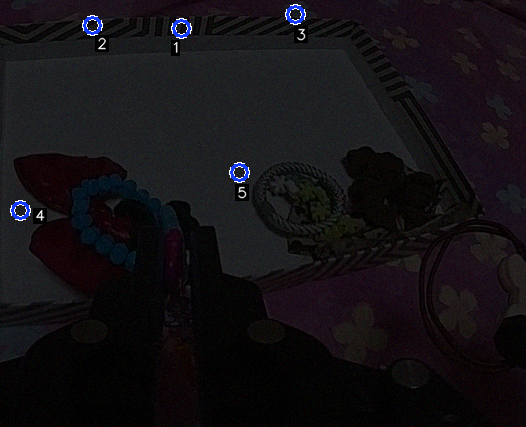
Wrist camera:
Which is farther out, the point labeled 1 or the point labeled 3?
the point labeled 3

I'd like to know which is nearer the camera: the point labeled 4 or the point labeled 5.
the point labeled 4

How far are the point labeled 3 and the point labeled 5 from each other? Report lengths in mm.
~235 millimetres

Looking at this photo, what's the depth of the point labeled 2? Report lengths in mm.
~323 millimetres

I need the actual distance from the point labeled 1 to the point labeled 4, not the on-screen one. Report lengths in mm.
~200 millimetres

